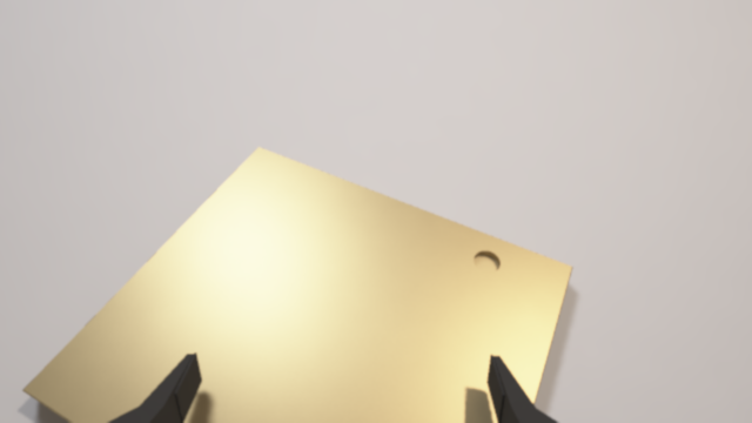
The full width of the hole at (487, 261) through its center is 1.1 centimeters.
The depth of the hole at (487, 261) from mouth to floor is 0.3 centimeters.
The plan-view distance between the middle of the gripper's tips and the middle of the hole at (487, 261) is 7.4 centimeters.
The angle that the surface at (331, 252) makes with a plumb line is 90 deg.
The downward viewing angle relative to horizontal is 50 deg.
